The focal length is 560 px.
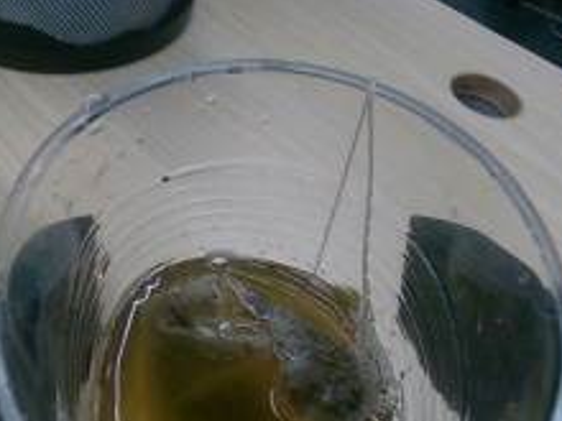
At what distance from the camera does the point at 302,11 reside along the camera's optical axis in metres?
0.433

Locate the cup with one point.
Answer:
[274, 294]

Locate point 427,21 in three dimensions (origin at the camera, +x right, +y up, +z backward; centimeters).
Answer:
(11.4, 14.9, -46.0)

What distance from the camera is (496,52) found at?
44.9 centimetres

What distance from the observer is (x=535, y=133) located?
0.389m

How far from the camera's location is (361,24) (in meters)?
0.438

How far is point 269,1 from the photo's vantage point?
0.433 metres

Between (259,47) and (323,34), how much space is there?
5.4 cm

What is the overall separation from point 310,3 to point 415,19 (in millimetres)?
85

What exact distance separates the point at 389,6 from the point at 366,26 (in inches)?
1.74

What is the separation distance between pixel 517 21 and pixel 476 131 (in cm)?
173.7

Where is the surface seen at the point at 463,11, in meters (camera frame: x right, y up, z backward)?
(0.577, 0.641, -1.886)

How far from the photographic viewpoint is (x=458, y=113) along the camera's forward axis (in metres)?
0.387

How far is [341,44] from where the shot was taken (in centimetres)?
41.3

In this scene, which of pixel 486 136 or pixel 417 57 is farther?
pixel 417 57

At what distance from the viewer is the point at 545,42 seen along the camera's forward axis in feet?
6.076
